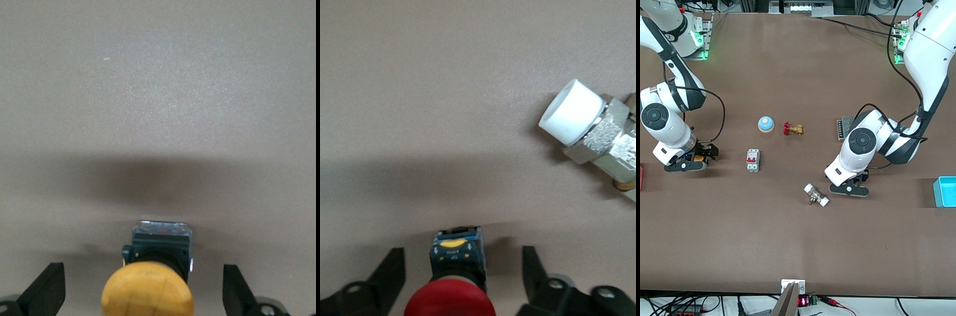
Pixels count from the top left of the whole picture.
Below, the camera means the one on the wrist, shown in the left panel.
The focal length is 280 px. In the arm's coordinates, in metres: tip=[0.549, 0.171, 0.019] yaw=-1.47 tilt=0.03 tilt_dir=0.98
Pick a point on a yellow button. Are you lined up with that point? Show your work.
Yellow button: pixel (147, 302)
Going straight down, the gripper lands at: (146, 271)
Offset right in the image ~ 0.004 m
Offset up in the image ~ 0.014 m (measured parallel to the ground, though from here the point appears below the landing spot)
Image right, in the arm's axes = (cos(yaw), sin(yaw)) = (cos(-1.47), sin(-1.47)) = (0.101, -0.995)
Image up, in the arm's axes = (-sin(yaw), cos(yaw)) = (0.995, 0.101)
Move = offset right * image right + offset up * image up = 0.004 * (0.101, -0.995) + 0.014 * (0.995, 0.101) = (0.014, -0.003) m
Target = tip + move = (0.549, 0.171) + (0.014, -0.003) = (0.563, 0.168) m
Distance to move = sqrt(0.014**2 + (-0.003)**2) = 0.014 m
Lined up (within 0.02 m)? 0.014 < 0.02, so yes
